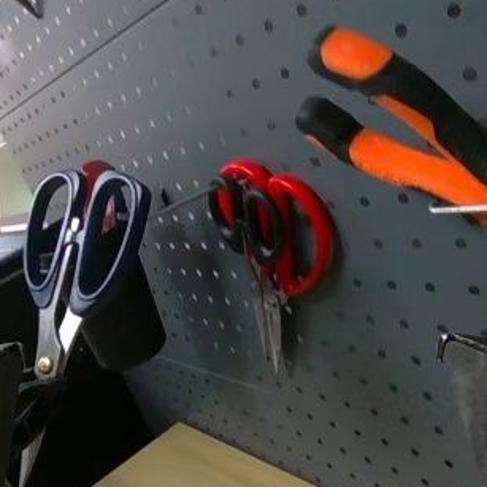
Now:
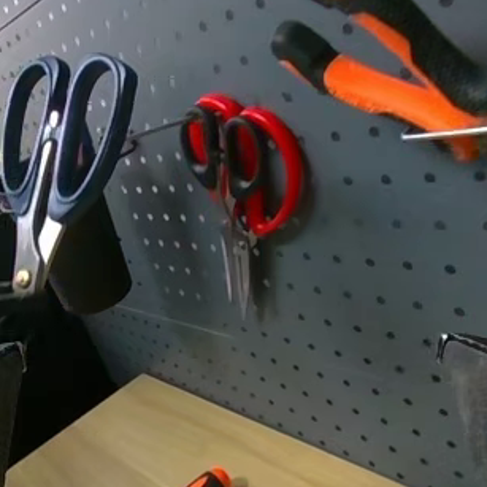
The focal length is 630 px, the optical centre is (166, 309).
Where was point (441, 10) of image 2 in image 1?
[465, 84]
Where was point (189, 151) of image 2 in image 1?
[218, 214]
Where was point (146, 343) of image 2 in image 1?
[182, 393]
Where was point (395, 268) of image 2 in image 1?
[430, 331]
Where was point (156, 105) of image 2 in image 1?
[186, 167]
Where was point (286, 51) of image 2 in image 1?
[310, 126]
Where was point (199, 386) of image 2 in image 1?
[235, 437]
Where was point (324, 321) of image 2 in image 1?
[359, 379]
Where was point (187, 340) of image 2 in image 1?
[223, 392]
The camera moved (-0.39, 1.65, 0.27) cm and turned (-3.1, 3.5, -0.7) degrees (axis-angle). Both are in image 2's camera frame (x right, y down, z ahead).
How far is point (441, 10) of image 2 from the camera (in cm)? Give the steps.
In image 1: (465, 84)
Lens distortion: too large to triangulate
Depth ≈ 23.7 cm
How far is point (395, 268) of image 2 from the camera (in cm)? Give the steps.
In image 1: (430, 331)
Lens distortion: small
Corrected for the turn = (430, 331) rotated by (3.1, -3.5, 0.7) degrees = (386, 300)
Disparity in y = 300 - 268 = 32 px
Pixels from centre = 300 - 309 = -9 px
Depth = (focal length · move down - pixels from centre · move ahead) / disparity = (630 · 1.65 - (-9) · 0.27) / 32 = (1039.5 - (-2.43)) / 32 = 1041.93 / 32 = 32.6 cm
